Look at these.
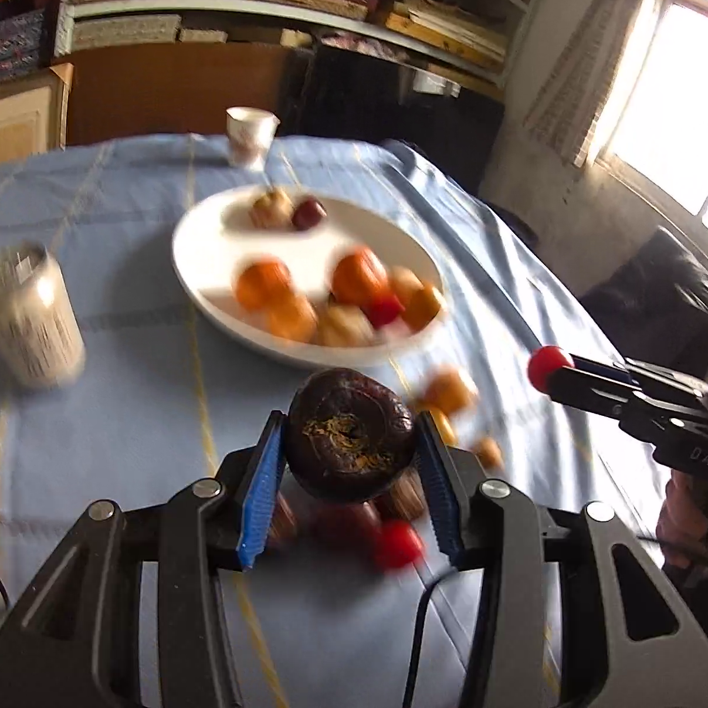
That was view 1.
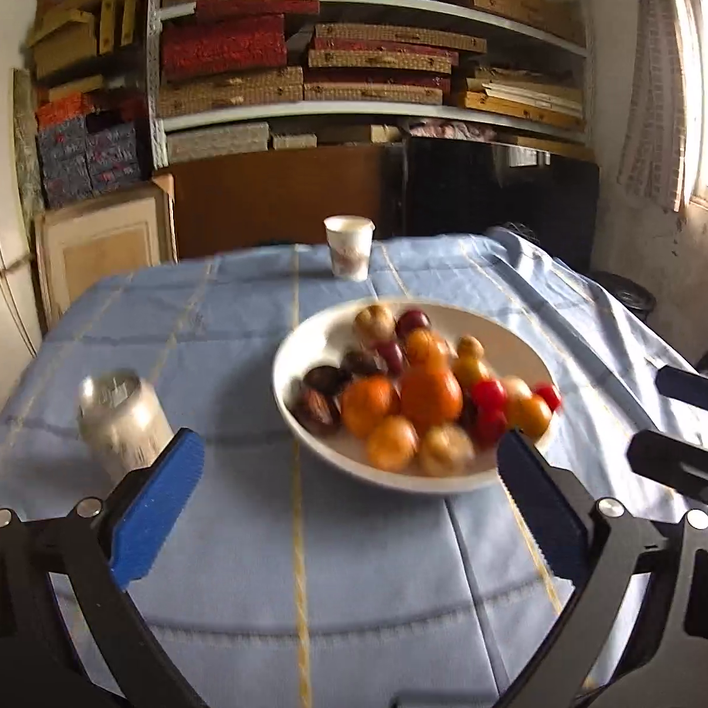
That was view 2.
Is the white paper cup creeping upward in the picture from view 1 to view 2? no
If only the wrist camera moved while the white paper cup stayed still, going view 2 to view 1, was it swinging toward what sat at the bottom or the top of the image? the bottom
